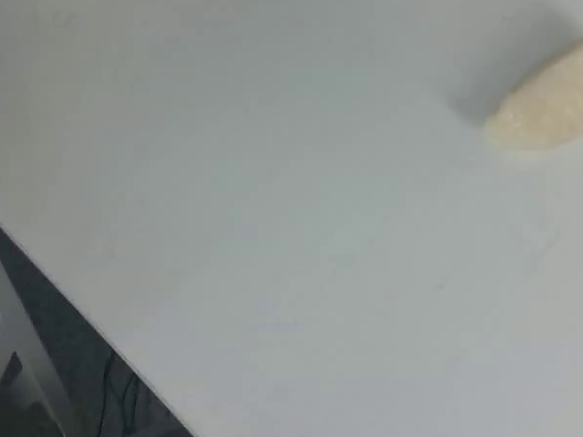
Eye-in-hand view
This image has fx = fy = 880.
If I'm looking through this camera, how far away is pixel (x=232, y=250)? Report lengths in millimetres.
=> Somewhere near 383 millimetres.
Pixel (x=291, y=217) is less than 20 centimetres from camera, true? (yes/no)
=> no
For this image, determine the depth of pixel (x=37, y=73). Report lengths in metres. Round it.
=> 0.45 metres, roughly.
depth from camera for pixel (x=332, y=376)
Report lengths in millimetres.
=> 351 millimetres from the camera.
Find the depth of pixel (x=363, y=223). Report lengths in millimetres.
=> About 361 millimetres from the camera.
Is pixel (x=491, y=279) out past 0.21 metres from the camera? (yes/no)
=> yes
